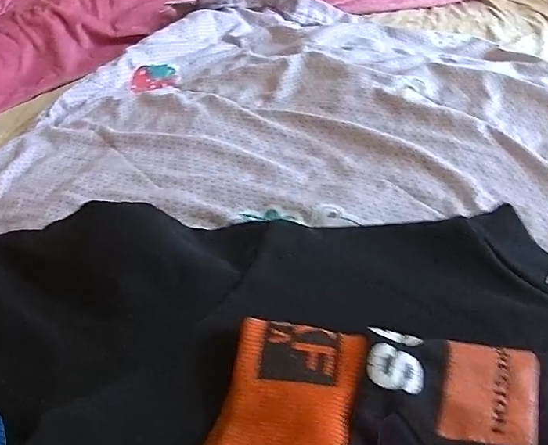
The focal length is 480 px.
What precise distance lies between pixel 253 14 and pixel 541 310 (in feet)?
1.770

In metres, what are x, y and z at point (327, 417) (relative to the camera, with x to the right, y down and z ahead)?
(0.021, 0.068, 0.161)

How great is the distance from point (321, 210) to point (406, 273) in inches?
2.77

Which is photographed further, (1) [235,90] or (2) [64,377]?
(1) [235,90]

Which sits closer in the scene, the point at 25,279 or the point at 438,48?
the point at 25,279

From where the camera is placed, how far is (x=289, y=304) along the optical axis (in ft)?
0.686

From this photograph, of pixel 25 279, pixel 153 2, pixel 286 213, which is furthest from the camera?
pixel 153 2

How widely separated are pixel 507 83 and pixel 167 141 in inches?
11.33

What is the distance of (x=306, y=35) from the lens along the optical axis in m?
0.519

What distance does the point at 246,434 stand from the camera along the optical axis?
159 millimetres

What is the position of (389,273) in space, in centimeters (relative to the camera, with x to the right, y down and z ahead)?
(5.4, 2.3, 22.0)

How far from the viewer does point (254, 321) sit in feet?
0.619

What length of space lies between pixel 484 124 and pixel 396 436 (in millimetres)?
288

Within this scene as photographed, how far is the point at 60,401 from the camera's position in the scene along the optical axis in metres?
0.169

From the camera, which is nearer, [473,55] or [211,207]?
[211,207]

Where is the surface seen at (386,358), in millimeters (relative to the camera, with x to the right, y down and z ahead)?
(43, 49, 172)

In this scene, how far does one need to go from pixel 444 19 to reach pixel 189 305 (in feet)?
2.164

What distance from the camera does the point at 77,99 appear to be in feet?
1.511

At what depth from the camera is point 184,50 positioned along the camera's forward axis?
1.797ft

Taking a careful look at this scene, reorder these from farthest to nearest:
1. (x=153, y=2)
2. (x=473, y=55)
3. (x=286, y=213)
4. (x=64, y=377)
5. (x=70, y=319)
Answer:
(x=153, y=2) > (x=473, y=55) > (x=286, y=213) > (x=70, y=319) > (x=64, y=377)

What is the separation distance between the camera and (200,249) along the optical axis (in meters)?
0.238

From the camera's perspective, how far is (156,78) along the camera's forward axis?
0.503 m

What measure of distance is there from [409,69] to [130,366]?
34.7 cm
